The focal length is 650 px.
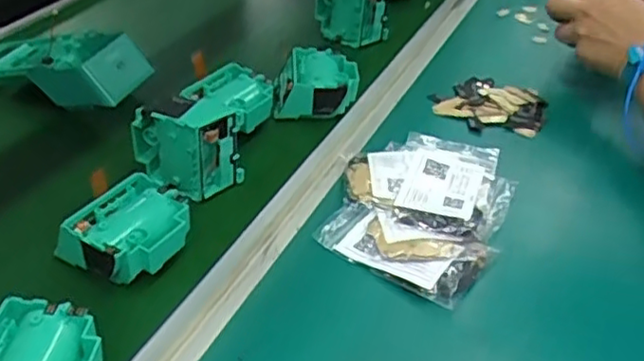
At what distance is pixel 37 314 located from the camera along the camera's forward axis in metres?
0.379

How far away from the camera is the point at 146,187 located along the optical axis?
47.9cm

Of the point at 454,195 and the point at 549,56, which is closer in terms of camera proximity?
the point at 454,195

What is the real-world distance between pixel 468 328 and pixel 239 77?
0.307 metres

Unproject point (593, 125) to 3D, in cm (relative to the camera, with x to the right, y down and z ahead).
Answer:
(27.0, -5.5, 64.8)

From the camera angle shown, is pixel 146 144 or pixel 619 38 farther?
pixel 619 38

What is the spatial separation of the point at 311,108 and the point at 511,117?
0.643 feet

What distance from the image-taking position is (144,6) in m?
0.979

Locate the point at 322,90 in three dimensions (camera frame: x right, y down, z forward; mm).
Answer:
(1, -83, 601)

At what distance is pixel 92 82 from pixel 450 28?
1.549 feet

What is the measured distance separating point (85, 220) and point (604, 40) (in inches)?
19.44

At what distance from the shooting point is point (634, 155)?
0.637 metres

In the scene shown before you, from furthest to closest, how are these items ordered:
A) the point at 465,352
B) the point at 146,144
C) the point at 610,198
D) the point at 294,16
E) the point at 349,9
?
the point at 294,16 → the point at 349,9 → the point at 610,198 → the point at 146,144 → the point at 465,352

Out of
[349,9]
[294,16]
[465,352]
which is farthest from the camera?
[294,16]

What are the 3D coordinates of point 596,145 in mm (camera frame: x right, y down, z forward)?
(270, -35, 641)

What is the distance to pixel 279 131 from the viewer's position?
60.8 cm

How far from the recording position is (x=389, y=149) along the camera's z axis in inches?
23.12

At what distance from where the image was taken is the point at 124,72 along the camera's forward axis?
604 mm

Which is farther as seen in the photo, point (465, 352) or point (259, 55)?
point (259, 55)

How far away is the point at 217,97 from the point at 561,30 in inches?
14.10

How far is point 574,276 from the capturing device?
0.515 m

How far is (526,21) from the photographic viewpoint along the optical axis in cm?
80.9

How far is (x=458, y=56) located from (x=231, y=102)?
0.399m
